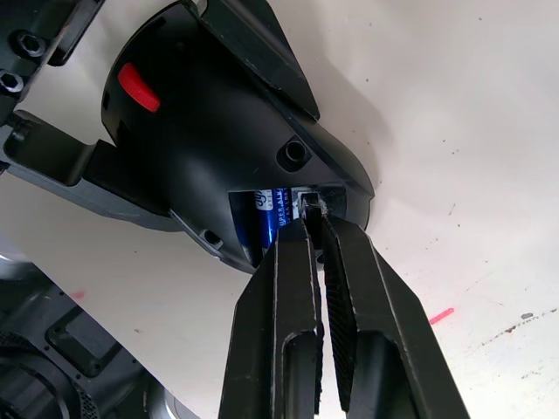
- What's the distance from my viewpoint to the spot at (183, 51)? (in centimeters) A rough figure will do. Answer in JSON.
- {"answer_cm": 11}
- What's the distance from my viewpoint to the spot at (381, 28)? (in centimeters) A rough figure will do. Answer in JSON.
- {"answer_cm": 11}
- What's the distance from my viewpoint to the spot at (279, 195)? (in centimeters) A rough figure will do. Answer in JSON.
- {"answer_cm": 12}
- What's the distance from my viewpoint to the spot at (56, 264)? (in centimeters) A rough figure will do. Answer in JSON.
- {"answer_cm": 17}
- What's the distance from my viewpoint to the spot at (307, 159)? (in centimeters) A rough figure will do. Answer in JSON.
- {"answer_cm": 11}
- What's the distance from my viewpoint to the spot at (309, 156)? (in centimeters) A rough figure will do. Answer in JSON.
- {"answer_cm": 11}
